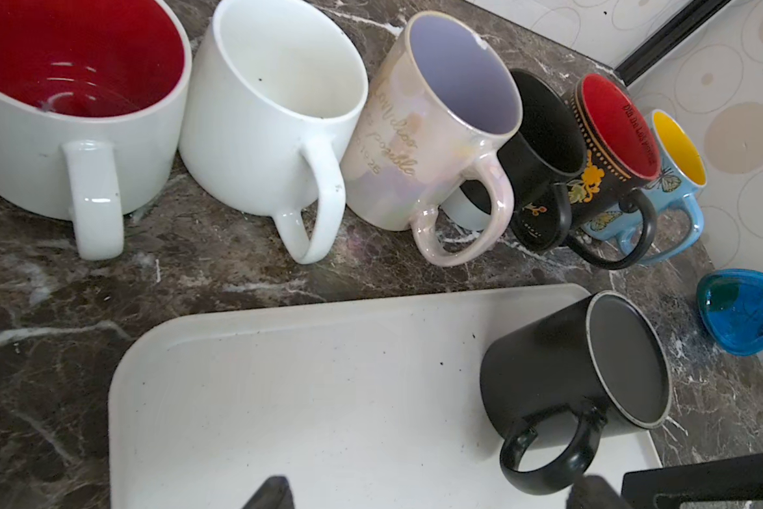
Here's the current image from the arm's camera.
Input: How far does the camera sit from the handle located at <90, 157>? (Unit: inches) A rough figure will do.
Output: 7 in
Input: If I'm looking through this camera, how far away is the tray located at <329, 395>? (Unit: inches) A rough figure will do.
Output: 10 in
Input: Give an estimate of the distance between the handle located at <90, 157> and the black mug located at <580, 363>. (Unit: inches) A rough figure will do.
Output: 10 in
